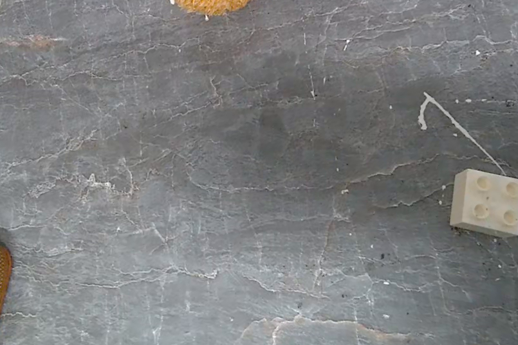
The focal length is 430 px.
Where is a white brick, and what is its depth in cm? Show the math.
Pixel: (488, 196)
Edge pixels: (481, 232), (493, 174)
Size in the image = √((493 - 481)² + (232 - 174)²) = 59 px
Physical size ≈ 3.4 cm
Depth = focal length × physical size / size in the image = 430 × 3.4 / 59 = 24.8 cm
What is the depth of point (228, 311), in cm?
28.1
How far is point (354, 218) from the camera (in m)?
0.285
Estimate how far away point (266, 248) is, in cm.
28.8
